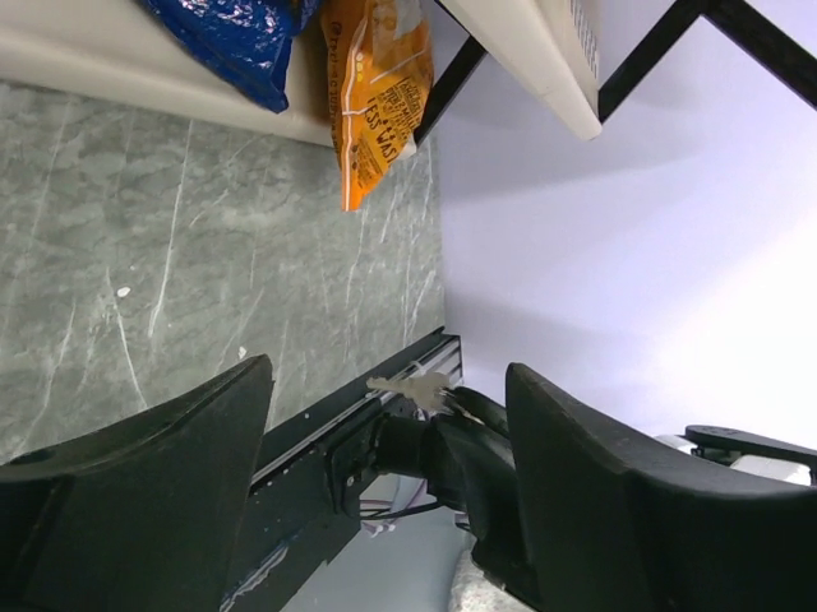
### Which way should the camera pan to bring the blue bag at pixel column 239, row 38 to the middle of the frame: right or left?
Left

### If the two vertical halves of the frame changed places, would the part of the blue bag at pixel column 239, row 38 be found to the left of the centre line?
No

